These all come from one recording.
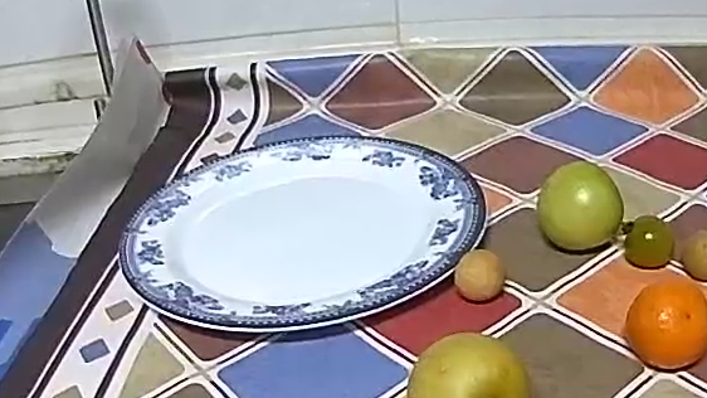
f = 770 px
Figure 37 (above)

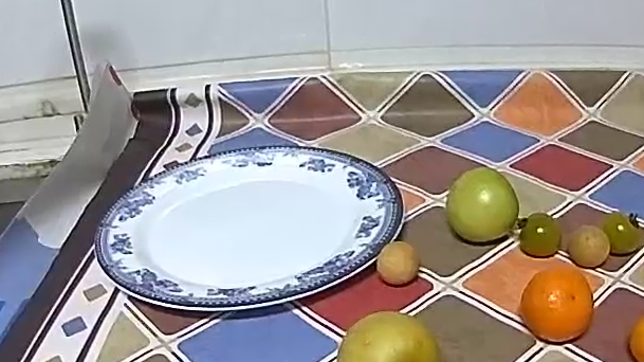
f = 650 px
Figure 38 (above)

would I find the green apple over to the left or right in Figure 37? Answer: right
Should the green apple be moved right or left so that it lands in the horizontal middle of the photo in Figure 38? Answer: left
